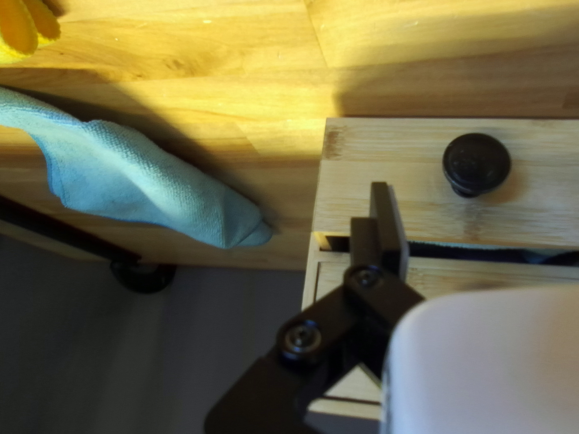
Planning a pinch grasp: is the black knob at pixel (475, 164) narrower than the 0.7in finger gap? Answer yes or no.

No.

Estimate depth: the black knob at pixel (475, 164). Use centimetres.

It's 19.4cm away.

